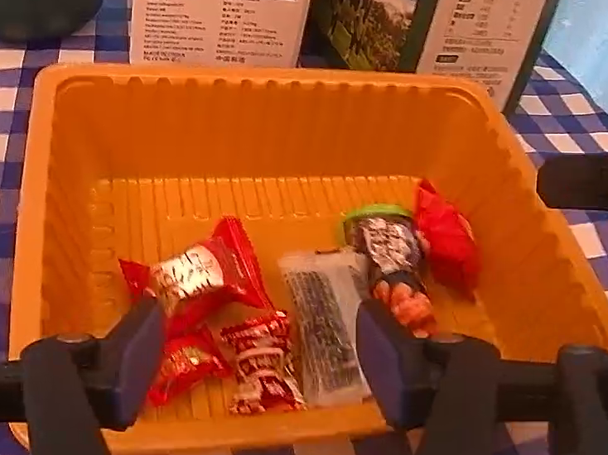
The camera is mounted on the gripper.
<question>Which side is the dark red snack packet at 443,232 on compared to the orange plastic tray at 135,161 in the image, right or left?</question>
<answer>right</answer>
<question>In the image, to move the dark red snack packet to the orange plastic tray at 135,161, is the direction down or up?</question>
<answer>up</answer>
